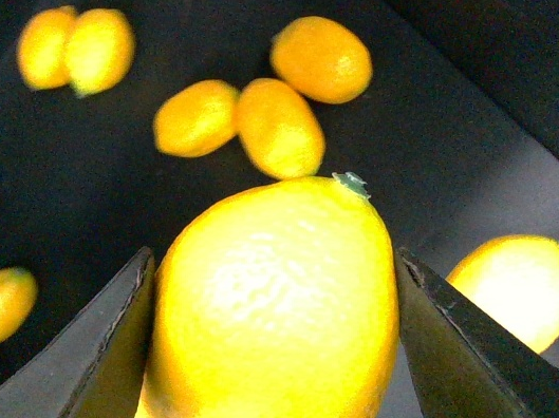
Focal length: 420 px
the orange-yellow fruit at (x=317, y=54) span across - 59 millimeters
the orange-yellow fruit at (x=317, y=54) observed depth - 318 millimeters
